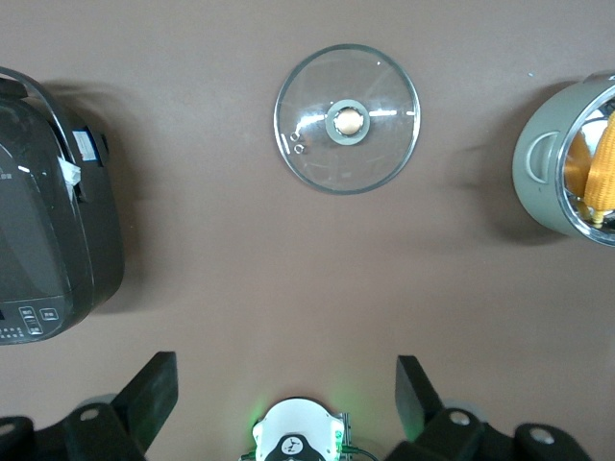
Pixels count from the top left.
What's the 3D distance the surface at <93, 430> to the surface at <467, 135>? Answer in centimetres. Leave out the unit.
65
What is the distance between the camera and the surface at <467, 135>? Answer in centimetres. Leave out the unit.
62
Give me the depth of the surface at <523, 241>. Answer in centimetres. Leave out the unit.
67
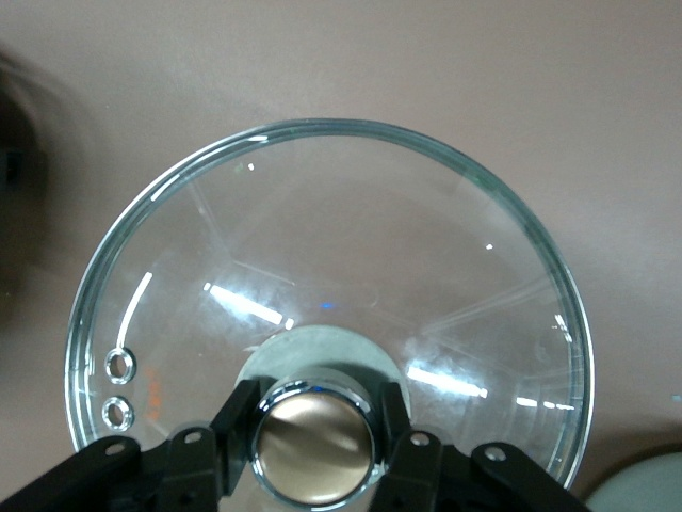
What's the 3D distance the surface at <354, 383> to the surface at <666, 21>? Answer in centimetres. Leave out the unit.
42
What is the distance between the camera and the surface at <312, 29>? Answer in centimetres. Leave out the unit.
37
Give me the depth of the surface at <354, 383>. Answer in centimetres. Leave out the unit.
15
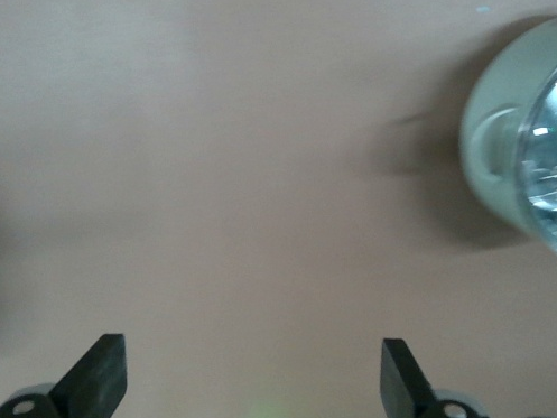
What's the 3D distance the surface at <64, 399> to the surface at <516, 371>? Answer in centimetres. Leave out the unit.
69
What is the distance between the camera and the surface at <64, 399>? Answer in centimetres. Leave out the unit.
12
Give me the depth of the surface at <434, 354>. Answer in centimetres. Leave out the unit.
63
